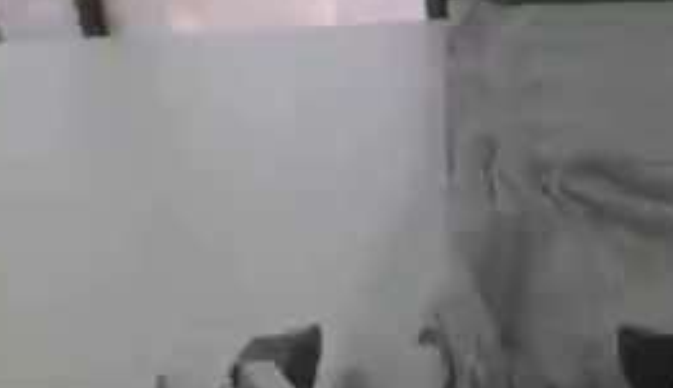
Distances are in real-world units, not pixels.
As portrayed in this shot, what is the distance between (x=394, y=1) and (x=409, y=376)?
4.808 feet

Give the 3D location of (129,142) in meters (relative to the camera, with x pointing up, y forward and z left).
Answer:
(0.023, 0.377, 0.088)

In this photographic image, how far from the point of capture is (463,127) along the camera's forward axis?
0.355 m

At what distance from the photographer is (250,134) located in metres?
0.373

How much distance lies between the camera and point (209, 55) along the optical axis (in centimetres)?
46.6

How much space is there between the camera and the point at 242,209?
1.043 ft

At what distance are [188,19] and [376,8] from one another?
0.381 metres

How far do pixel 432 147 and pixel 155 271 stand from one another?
0.399 feet

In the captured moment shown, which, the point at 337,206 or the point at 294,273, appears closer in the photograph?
the point at 294,273

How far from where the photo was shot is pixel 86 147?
376mm

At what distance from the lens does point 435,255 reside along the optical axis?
0.277 meters

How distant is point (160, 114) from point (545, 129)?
177 mm

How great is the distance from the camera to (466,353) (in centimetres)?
23.1

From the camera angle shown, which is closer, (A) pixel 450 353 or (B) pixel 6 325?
(A) pixel 450 353

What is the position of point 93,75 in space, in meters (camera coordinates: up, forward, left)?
(0.062, 0.455, 0.126)

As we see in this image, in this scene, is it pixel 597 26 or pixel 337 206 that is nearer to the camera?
pixel 337 206

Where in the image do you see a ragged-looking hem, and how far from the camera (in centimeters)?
(484,350), 23.1 centimeters

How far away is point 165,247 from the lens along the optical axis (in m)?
0.301
